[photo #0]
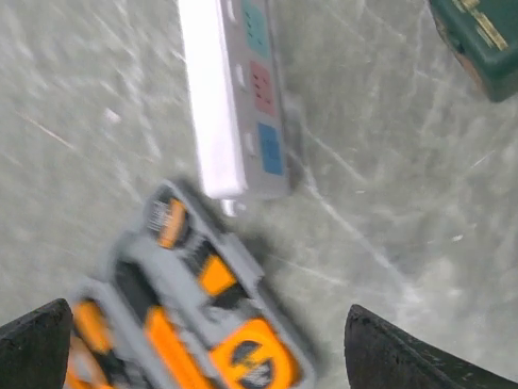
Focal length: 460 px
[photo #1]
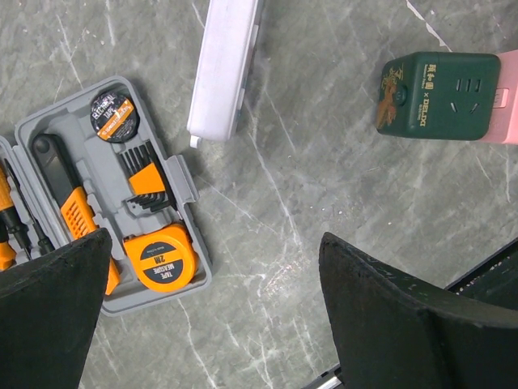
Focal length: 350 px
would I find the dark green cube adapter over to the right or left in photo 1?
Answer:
right
